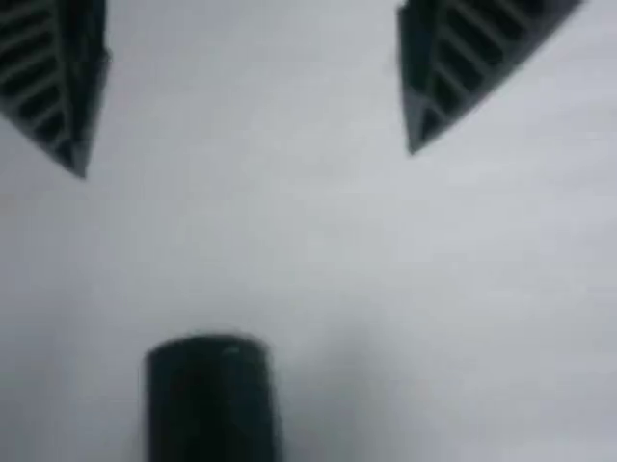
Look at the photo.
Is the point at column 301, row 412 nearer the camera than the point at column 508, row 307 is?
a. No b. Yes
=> a
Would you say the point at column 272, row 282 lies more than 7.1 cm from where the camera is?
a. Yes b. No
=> a
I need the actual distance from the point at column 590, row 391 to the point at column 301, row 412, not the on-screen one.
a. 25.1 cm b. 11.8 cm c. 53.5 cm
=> b
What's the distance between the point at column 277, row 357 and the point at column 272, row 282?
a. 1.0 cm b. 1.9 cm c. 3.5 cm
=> c
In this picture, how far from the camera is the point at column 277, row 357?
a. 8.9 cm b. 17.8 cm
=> b
